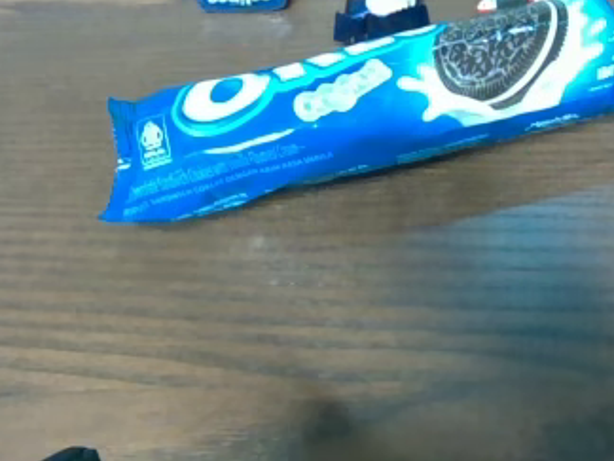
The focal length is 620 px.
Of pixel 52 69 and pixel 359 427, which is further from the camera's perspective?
pixel 52 69

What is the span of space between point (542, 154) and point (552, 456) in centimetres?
10.7

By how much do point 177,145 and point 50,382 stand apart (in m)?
0.086

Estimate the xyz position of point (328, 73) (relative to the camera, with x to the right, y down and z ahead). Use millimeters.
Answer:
(8, -50, 198)

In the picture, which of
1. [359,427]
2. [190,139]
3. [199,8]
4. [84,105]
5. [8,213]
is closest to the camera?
[359,427]

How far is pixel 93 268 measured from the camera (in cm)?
22.5

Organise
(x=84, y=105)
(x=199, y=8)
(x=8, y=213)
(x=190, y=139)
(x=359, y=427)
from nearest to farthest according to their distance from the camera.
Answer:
1. (x=359, y=427)
2. (x=190, y=139)
3. (x=8, y=213)
4. (x=84, y=105)
5. (x=199, y=8)

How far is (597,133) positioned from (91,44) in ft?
0.710

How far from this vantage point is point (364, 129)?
0.195 meters

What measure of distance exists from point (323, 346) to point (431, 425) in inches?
1.65

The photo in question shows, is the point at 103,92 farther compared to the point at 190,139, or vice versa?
the point at 103,92

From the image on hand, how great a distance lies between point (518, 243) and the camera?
200mm

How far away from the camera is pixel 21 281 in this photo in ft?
0.747

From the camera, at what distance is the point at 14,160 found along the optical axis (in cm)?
25.8

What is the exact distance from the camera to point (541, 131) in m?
0.221

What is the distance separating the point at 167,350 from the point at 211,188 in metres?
0.054

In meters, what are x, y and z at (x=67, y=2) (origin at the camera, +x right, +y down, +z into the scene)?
(-0.110, -0.105, 0.306)

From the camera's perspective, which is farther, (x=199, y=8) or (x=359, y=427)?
(x=199, y=8)

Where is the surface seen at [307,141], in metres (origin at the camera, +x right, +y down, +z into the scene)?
(0.001, -0.028, 0.197)

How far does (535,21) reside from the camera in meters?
0.191

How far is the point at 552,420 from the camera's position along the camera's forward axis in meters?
0.169

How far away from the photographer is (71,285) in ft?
0.732

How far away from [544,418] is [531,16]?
4.92 inches
